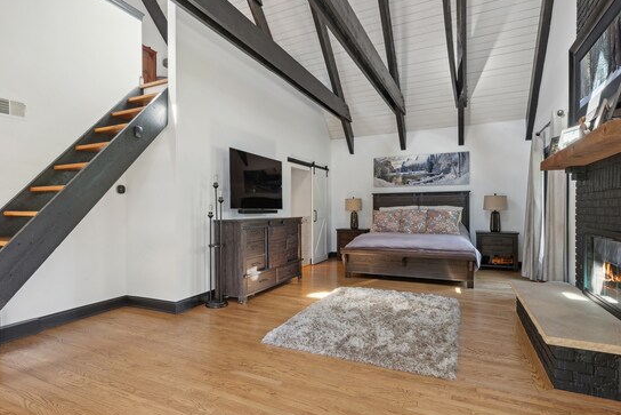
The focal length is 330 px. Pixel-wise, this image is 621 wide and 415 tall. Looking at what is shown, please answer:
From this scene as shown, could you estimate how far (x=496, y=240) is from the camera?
614 centimetres

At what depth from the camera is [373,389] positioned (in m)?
2.05

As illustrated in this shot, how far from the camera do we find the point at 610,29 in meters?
2.73

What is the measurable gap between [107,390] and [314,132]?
5830 mm

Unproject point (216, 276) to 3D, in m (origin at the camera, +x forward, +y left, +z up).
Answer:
(3.90, 1.13, -0.82)

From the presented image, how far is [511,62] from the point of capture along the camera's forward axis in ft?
18.3

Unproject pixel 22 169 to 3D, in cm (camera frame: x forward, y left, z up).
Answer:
(285, 258, 34)

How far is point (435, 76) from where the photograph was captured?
6030mm

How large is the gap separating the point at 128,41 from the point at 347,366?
14.1ft

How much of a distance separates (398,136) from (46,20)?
6026 mm

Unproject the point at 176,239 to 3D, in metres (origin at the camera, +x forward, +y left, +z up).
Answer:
(3.51, 1.45, -0.35)

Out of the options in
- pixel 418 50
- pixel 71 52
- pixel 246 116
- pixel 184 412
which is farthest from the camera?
pixel 418 50

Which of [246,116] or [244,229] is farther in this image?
[246,116]

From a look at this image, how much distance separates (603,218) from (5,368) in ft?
15.1

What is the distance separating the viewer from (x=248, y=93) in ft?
15.6

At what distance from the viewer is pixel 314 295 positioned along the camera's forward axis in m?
4.26

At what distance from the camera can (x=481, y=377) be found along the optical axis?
7.30 feet

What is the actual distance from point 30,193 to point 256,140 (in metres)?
2.83

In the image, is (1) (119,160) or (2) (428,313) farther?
(2) (428,313)

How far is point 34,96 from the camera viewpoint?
2954 millimetres

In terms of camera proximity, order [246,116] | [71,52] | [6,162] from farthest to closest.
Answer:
[246,116], [71,52], [6,162]

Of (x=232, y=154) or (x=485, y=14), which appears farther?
(x=485, y=14)

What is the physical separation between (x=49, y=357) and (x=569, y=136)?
4.48 m
